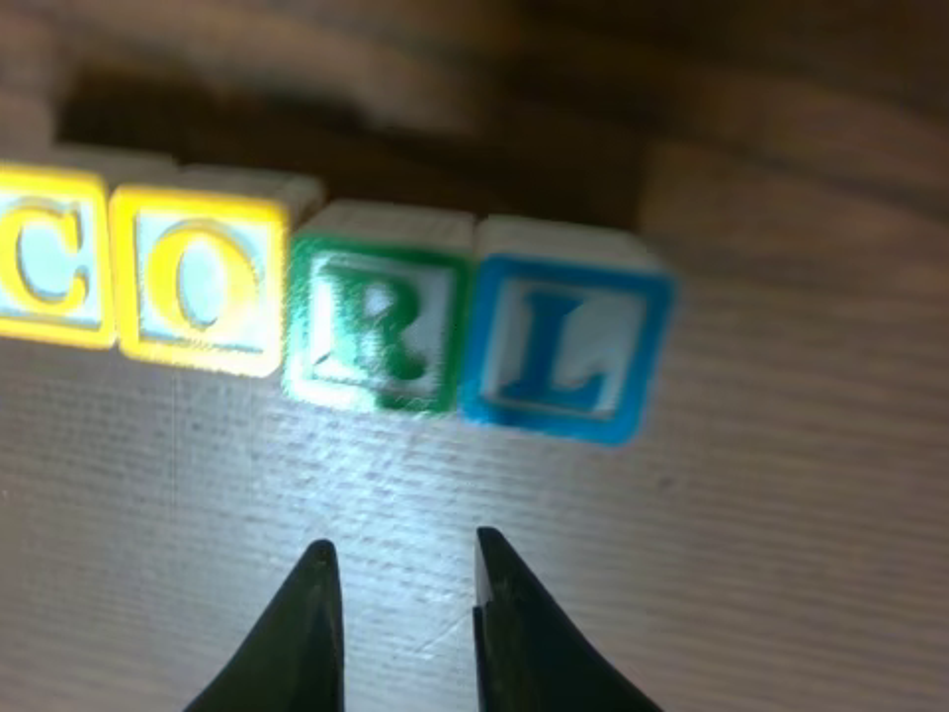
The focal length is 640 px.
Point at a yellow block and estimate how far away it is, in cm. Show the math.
Location: (26, 210)
Opposite edges: (22, 165), (35, 339)
Span in pixels = sqrt((35 - 22)**2 + (339 - 165)**2) = 174 px
Actual span ~ 3.0 cm
Distance from the camera = focal length * actual span / span in pixels = 640 * 3.0 / 174 = 11.0 cm
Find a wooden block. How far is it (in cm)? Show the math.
Location: (576, 289)
Opposite edges: (472, 317), (658, 344)
Span in pixels = sqrt((658 - 472)**2 + (344 - 317)**2) = 188 px
Actual span ~ 2.9 cm
Distance from the camera = focal length * actual span / span in pixels = 640 * 2.9 / 188 = 9.9 cm
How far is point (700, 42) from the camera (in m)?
0.111
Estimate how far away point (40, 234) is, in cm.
10.7
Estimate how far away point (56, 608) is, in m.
0.183
